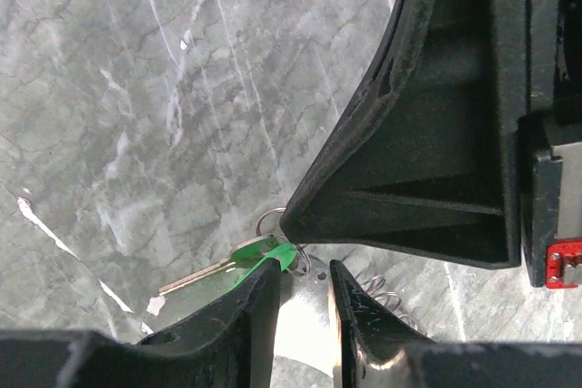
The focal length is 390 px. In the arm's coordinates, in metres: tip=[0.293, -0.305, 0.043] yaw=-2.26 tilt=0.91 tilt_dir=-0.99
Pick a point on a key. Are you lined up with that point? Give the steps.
Key: pixel (248, 250)
Where the gripper would land, going straight down: (282, 256)
Gap right in the picture ≈ -0.016 m
Gap up in the picture ≈ 0.004 m
Picture right, in the arm's axes = (cos(yaw), sin(yaw)) = (cos(-2.26), sin(-2.26)) = (-0.636, -0.772)
Picture up, in the arm's axes = (-sin(yaw), cos(yaw)) = (0.772, -0.636)
Move = gap right · picture right + gap up · picture up = -0.016 · (-0.636, -0.772) + 0.004 · (0.772, -0.636) = (0.013, 0.010) m
New position = tip + move = (0.293, -0.305) + (0.013, 0.010) = (0.306, -0.295) m
Distance to move = √(0.013² + 0.010²) = 0.016 m
Lined up (within 0.02 m)? 0.016 < 0.02, so yes
